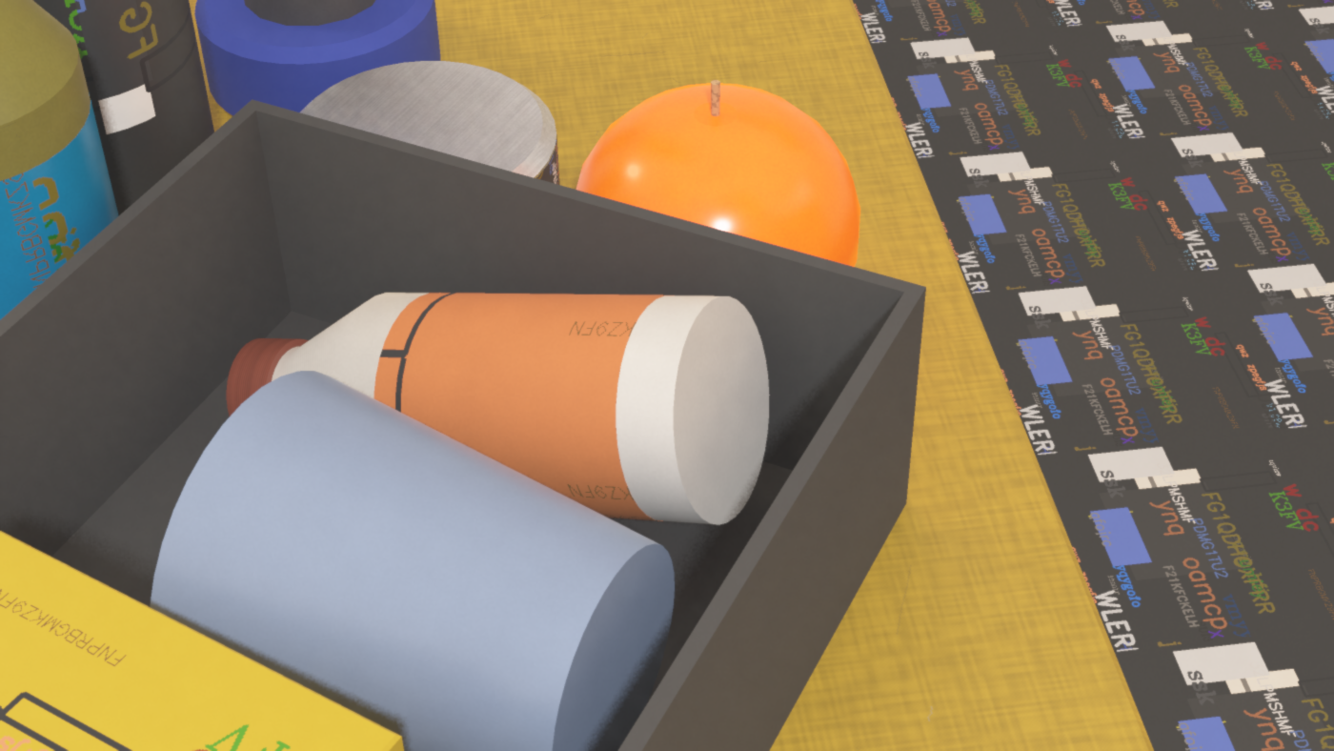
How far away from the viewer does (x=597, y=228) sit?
0.524 meters

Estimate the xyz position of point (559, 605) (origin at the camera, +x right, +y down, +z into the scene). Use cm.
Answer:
(-2.2, 4.8, 41.5)

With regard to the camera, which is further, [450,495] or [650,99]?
[650,99]

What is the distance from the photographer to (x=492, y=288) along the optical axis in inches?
21.90

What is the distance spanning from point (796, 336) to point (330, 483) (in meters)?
0.140

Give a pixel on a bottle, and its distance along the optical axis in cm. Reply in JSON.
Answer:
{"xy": [561, 389], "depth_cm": 47.7}

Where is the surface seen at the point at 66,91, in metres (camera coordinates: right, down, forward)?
(-0.153, -0.072, 0.509)

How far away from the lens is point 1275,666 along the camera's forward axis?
5.642 ft

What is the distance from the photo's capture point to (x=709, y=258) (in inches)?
20.19

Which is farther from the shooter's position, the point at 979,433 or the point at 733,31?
the point at 733,31

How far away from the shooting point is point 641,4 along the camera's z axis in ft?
2.427

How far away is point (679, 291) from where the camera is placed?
0.525m

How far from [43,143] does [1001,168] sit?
1.863 m

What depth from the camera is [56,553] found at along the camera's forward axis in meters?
0.527

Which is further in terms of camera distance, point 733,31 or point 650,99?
point 733,31

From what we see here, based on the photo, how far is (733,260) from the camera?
0.509 meters

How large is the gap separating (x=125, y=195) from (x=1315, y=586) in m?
1.426

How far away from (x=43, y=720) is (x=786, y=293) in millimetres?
211
